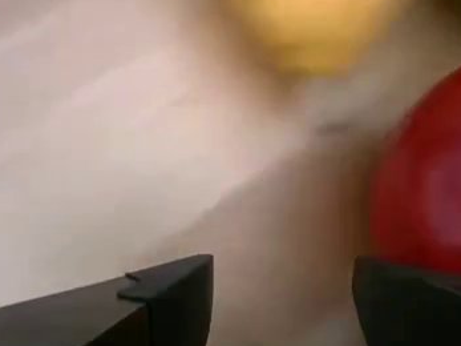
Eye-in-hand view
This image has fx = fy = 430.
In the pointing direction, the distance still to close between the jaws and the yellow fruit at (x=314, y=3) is 4.1 centimetres.
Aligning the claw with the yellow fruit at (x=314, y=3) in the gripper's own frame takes 1.0 centimetres to the right and 6.7 centimetres up.
